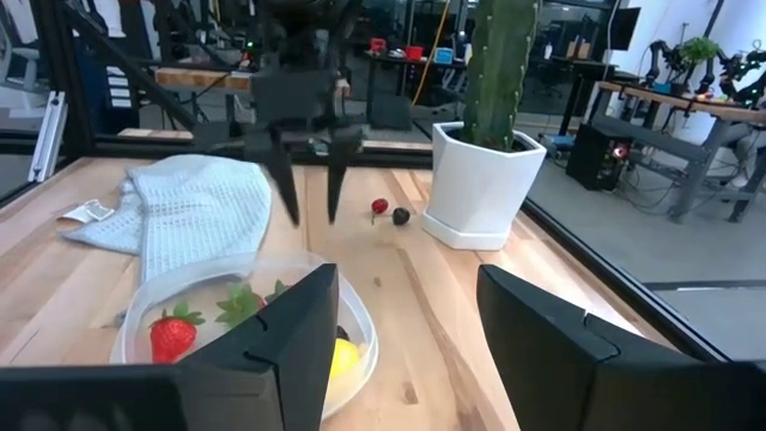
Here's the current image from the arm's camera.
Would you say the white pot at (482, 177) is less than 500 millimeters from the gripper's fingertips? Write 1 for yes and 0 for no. 1
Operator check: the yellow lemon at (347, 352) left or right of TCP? left
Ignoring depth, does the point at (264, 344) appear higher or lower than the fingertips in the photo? lower
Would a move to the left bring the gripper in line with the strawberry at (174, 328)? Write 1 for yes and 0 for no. 1
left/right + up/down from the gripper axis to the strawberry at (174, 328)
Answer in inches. left: 6.4 inches, then down: 4.9 inches
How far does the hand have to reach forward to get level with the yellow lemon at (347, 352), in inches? around 4.4 inches
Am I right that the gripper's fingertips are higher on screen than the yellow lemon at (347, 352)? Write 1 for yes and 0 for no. 1
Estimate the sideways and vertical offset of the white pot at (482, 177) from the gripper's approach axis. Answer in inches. right: 4.1 inches, then down: 2.5 inches
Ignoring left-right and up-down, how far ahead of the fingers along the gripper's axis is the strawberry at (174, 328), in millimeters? around 141 millimeters
